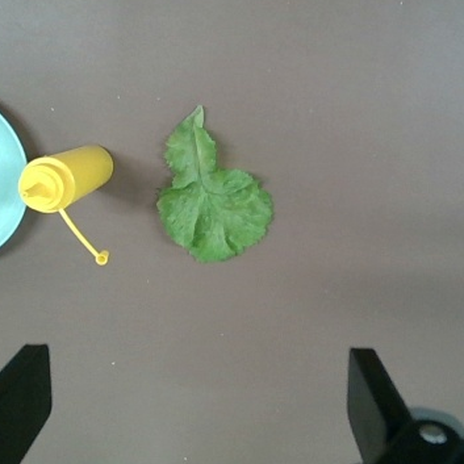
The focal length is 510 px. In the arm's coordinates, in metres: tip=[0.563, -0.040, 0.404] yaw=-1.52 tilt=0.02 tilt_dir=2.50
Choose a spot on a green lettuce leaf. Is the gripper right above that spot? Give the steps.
Green lettuce leaf: pixel (212, 201)
Spot straight below the gripper: (228, 182)
Error right in the image: about -0.018 m
Error up in the image: about -0.022 m
Image right, in the arm's axes = (cos(yaw), sin(yaw)) = (cos(-1.52), sin(-1.52)) = (0.051, -0.999)
Image up, in the arm's axes = (-sin(yaw), cos(yaw)) = (0.999, 0.051)
Move = error right * image right + error up * image up = -0.018 * (0.051, -0.999) + (-0.022) * (0.999, 0.051) = (-0.023, 0.017) m
New position = tip + move = (0.563, -0.040) + (-0.023, 0.017) = (0.540, -0.023) m
Distance to move = sqrt((-0.023)^2 + 0.017^2) = 0.029 m
Lined up (within 0.02 m)? 0.029 >= 0.02, so no
